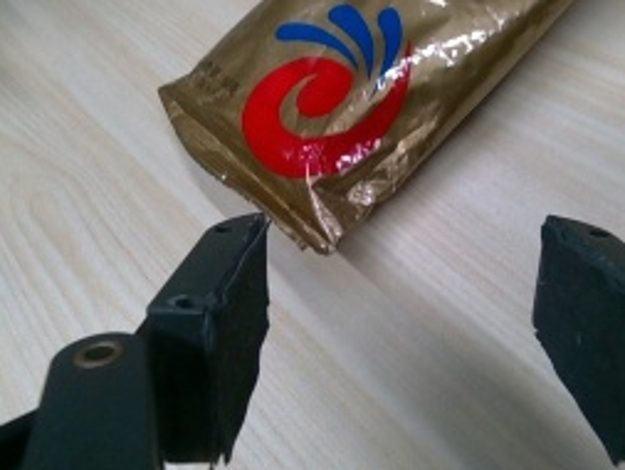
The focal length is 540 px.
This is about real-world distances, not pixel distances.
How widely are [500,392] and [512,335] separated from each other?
1.4 centimetres

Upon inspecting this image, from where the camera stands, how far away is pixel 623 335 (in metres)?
0.070

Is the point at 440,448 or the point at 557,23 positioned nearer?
the point at 440,448

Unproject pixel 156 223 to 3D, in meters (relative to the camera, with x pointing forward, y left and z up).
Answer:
(0.177, 0.050, 0.004)

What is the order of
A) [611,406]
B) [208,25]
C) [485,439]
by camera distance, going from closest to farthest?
[611,406] < [485,439] < [208,25]

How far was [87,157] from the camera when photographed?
20.0cm

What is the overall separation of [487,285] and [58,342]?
0.129 m

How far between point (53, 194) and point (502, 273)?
156 millimetres

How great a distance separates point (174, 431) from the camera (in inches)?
2.90

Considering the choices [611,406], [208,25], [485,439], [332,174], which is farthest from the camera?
[208,25]

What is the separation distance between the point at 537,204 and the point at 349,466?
0.082 m

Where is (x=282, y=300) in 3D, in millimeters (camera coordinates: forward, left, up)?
(152, 8, -18)

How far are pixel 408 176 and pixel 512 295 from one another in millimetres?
42

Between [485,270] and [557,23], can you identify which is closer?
[485,270]

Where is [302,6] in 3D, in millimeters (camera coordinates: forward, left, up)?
(169, 3, 73)

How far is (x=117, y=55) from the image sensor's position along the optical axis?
0.220 metres

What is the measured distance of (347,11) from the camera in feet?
0.524

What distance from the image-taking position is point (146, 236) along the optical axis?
0.177m

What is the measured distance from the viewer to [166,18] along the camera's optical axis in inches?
8.69

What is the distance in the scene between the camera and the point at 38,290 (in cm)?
18.1

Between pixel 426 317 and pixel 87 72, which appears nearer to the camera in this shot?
pixel 426 317

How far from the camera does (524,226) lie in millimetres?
138

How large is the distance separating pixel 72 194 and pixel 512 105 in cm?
15.1
